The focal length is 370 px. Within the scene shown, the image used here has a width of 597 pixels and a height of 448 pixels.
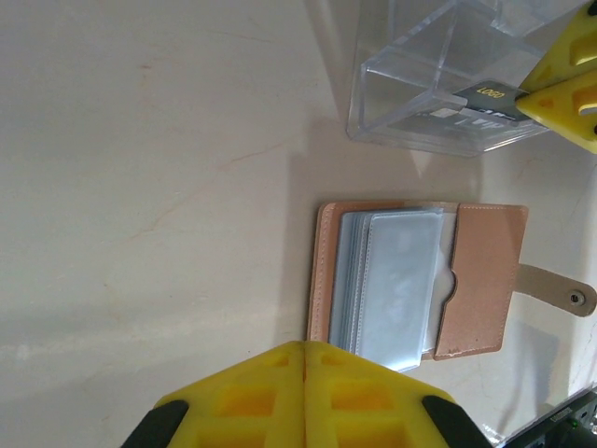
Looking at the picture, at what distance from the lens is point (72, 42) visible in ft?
0.372

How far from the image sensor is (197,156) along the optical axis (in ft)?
0.464

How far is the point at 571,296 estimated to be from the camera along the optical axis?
23.2 centimetres

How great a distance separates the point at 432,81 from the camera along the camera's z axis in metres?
0.198

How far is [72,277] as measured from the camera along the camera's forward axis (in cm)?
12.7

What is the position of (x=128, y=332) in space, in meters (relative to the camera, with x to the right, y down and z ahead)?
(-0.066, 0.042, 0.141)

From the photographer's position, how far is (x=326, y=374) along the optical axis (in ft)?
0.238

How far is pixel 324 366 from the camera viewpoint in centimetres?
7.6

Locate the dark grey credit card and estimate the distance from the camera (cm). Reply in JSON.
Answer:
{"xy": [485, 96], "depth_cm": 16.2}

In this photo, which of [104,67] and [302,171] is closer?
[104,67]

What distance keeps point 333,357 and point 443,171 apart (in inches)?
6.78

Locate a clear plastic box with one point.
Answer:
[438, 75]

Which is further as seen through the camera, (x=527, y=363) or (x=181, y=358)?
(x=527, y=363)

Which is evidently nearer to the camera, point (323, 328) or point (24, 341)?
point (24, 341)

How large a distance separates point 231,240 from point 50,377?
81 millimetres

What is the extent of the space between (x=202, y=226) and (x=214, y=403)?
9.3cm

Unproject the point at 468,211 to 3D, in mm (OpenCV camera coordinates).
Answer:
(104, -7, 225)

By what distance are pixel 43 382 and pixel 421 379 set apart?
0.729ft

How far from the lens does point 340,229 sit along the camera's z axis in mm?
178
